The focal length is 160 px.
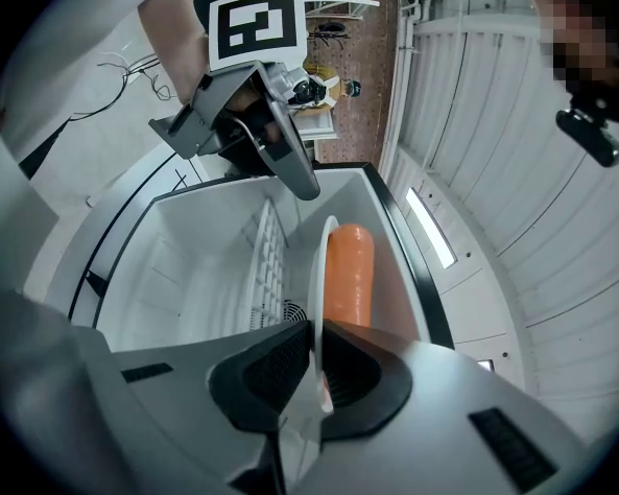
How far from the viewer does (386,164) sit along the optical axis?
237.8cm

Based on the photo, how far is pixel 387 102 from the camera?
180.8 centimetres

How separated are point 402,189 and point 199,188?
326.5 centimetres

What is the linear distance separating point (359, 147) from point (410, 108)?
1150 mm

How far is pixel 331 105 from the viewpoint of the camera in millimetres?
1163

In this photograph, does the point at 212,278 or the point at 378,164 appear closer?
the point at 212,278

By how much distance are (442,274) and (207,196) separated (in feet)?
8.75

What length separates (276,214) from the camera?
0.27 m

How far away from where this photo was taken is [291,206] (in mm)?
268

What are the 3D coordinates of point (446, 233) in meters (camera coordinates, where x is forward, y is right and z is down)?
(1.697, 1.832, -0.176)

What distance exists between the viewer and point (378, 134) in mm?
2277

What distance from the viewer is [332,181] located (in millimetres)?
236

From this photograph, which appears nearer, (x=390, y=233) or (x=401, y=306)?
(x=401, y=306)

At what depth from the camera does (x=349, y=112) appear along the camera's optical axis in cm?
200.8

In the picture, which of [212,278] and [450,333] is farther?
[212,278]

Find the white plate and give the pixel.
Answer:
[320, 266]

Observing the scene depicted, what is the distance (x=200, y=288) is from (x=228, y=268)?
0.08 meters

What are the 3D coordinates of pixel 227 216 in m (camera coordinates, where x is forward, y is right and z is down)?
(0.274, -0.155, -0.057)
